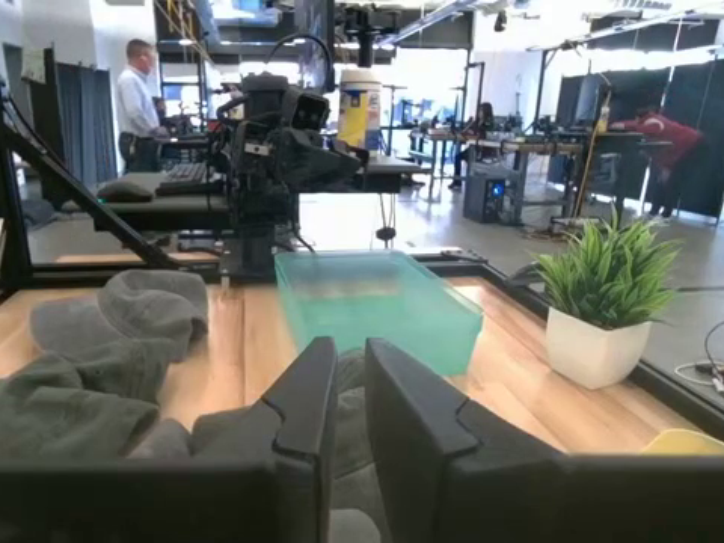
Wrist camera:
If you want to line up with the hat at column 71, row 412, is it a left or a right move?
Looks like left.
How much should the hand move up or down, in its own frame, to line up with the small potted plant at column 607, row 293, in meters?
You'd move 0.117 m down.
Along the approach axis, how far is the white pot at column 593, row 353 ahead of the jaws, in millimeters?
Estimated 310 mm.
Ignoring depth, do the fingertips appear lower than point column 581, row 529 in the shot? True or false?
False.
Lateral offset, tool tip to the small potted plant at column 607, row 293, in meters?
My estimate is 0.263 m to the right.
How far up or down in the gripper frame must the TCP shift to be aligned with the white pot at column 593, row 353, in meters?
The gripper should go 0.177 m down.
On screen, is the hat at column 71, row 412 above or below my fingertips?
The hat at column 71, row 412 appears below the fingertips in the shot.
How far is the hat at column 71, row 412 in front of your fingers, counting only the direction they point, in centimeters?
I'd say 18.6 cm.
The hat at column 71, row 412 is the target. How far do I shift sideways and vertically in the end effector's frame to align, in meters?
Shift 0.176 m to the left and 0.152 m down.
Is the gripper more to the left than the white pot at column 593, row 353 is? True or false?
true
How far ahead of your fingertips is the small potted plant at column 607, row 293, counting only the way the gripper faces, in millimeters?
Roughly 316 mm ahead of the tips.
